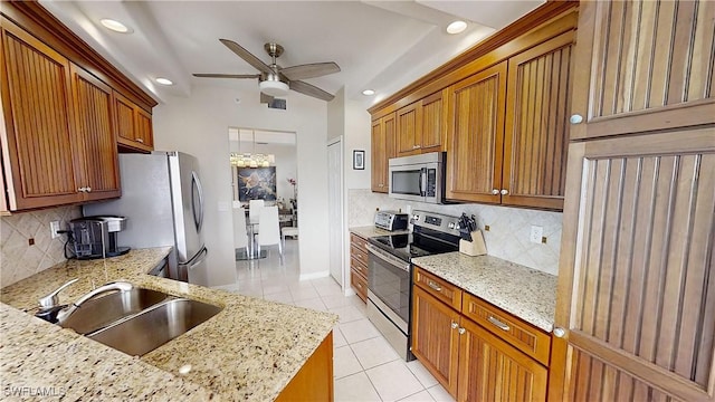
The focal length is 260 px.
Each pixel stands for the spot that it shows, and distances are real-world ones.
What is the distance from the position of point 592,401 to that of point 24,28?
10.0ft

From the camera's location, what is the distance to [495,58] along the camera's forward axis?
164cm

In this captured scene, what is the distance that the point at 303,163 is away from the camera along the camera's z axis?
3.78 metres

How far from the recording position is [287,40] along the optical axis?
221 centimetres

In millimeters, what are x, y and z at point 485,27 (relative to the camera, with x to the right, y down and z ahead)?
(839, -1140, 1718)

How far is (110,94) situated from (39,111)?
2.93 feet

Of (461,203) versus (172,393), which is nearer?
(172,393)

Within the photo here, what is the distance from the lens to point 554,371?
3.65 ft

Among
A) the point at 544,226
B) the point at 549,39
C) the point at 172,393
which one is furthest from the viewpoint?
the point at 544,226

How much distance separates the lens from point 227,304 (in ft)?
4.04

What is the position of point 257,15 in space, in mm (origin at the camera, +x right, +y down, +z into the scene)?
(-710, -1321, 1859)

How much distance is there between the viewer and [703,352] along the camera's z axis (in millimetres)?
717

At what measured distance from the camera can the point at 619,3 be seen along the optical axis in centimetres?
85

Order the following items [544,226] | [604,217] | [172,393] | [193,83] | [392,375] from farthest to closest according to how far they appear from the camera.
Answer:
1. [193,83]
2. [392,375]
3. [544,226]
4. [604,217]
5. [172,393]

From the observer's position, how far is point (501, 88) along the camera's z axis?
1.60m

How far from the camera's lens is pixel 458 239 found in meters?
2.40

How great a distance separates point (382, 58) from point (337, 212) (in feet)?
6.34

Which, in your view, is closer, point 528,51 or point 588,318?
point 588,318

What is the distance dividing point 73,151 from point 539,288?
2.97 meters

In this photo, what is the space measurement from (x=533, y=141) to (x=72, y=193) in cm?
281

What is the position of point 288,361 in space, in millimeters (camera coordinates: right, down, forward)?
(-221, 516, 842)

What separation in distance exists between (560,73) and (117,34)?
2.74 metres
